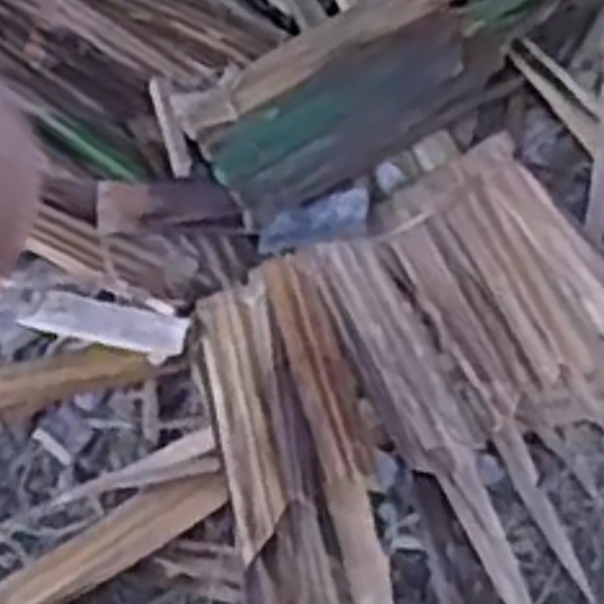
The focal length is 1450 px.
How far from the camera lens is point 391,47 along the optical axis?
1505 mm

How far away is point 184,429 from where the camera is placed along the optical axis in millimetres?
1422

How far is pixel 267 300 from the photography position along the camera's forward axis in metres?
1.428

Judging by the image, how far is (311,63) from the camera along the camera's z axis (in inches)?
58.96

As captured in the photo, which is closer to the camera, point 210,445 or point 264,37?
point 210,445

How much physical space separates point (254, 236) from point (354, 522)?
0.317 metres

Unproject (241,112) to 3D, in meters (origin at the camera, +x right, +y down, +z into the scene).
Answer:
(-0.061, -0.192, 1.475)

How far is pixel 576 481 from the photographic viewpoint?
1384 millimetres

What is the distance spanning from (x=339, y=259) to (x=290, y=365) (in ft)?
0.413

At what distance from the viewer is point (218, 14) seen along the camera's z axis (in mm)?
1592

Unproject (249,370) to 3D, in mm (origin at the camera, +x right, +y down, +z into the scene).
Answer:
(-50, 65, 1380)

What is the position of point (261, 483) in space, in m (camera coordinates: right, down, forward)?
(-0.036, 0.163, 1.306)

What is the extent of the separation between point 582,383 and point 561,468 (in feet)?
0.279

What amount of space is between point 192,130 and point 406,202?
0.744 feet

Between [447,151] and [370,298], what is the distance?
18.8cm

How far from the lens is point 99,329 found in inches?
56.09

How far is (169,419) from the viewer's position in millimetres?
1435

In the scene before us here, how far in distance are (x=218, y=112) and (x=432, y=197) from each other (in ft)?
0.762

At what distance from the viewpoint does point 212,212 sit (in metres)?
1.457
